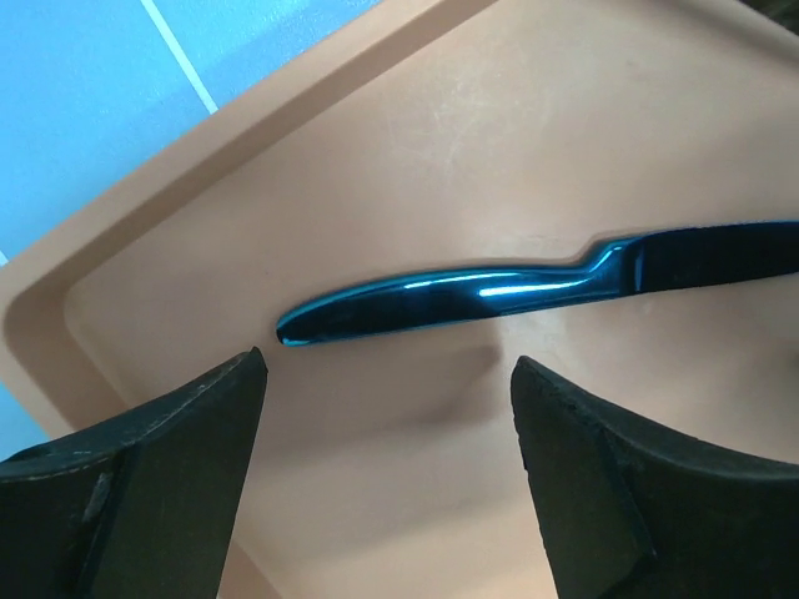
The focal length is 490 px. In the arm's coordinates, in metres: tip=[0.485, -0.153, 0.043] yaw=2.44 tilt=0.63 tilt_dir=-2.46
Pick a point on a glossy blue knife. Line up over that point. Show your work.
Glossy blue knife: pixel (683, 258)
Going straight down, the gripper lands at: (382, 356)
Error right in the image ~ 0.094 m
Error up in the image ~ 0.031 m
Image right, in the arm's axes = (cos(yaw), sin(yaw)) = (cos(2.44), sin(2.44)) = (-0.764, 0.645)
Image up, in the arm's axes = (-sin(yaw), cos(yaw)) = (-0.645, -0.764)
Move = error right * image right + error up * image up = 0.094 * (-0.764, 0.645) + 0.031 * (-0.645, -0.764) = (-0.092, 0.037) m
New position = tip + move = (0.485, -0.153) + (-0.092, 0.037) = (0.393, -0.116) m
Length of the move = sqrt((-0.092)**2 + 0.037**2) = 0.099 m
Lined up before moving (within 0.02 m)? 0.099 >= 0.02, so no
